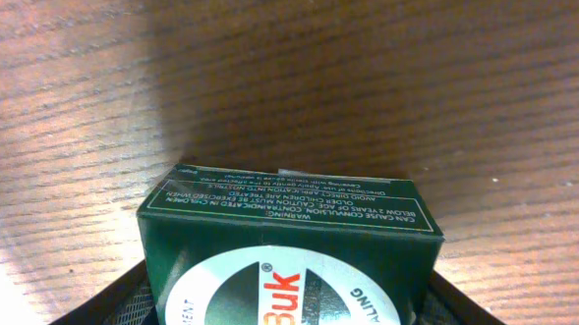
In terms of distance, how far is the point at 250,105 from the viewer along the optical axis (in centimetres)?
7.7

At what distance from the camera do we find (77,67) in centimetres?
7.4

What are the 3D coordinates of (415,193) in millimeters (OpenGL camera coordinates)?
(31, -8, -78)

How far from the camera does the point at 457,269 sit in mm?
98

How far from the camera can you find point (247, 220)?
6.5 cm

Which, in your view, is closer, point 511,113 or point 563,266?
point 511,113

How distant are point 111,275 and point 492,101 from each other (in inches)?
4.84

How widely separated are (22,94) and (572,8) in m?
0.126

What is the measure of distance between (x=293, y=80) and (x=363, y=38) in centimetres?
1.8

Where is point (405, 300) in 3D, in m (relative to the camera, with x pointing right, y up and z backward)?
(0.025, -0.030, -0.070)

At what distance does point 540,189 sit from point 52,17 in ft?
0.413

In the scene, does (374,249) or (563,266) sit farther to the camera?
(563,266)

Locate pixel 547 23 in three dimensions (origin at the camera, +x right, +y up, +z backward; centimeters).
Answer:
(5.4, 2.9, -6.6)

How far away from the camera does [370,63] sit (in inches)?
2.80

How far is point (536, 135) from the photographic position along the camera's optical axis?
7.8cm

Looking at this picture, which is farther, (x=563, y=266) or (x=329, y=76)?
(x=563, y=266)

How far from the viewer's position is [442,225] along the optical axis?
3.58 inches

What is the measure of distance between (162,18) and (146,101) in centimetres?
2.0

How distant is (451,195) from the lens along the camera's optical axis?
8.6 centimetres

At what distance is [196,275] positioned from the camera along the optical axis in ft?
0.228

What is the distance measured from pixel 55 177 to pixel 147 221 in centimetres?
4.4
